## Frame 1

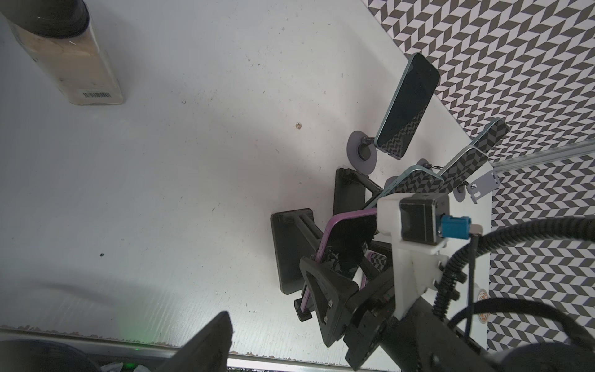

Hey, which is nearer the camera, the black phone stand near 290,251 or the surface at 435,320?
the surface at 435,320
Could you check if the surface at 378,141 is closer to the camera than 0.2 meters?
no
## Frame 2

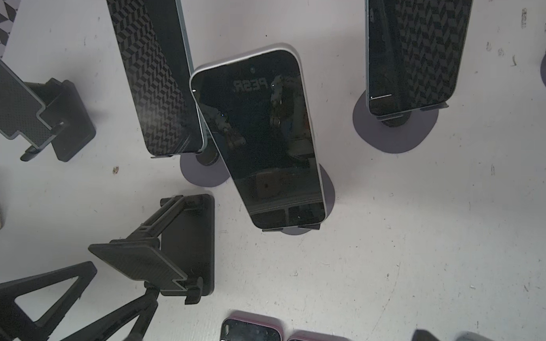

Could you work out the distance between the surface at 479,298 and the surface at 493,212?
0.077 meters
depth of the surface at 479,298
0.238 meters
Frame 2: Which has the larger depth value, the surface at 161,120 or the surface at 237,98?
the surface at 161,120
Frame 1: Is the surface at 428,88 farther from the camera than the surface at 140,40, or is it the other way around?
the surface at 428,88
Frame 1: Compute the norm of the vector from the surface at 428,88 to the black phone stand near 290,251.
0.342 meters
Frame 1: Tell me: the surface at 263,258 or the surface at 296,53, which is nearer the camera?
the surface at 263,258
